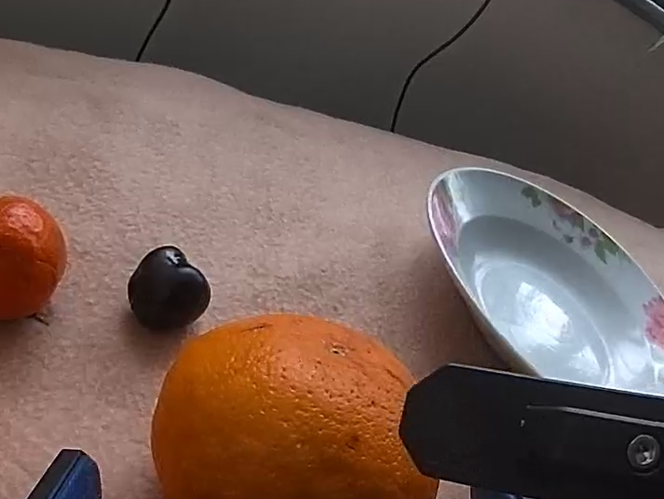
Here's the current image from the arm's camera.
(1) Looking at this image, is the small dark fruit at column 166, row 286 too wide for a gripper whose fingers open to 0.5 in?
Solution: Yes
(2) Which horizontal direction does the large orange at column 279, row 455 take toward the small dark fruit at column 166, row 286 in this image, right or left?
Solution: Left
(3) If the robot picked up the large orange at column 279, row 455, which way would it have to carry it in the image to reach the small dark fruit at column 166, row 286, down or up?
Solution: Up
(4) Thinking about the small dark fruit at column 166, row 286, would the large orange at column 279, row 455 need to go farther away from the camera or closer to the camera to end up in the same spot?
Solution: Farther
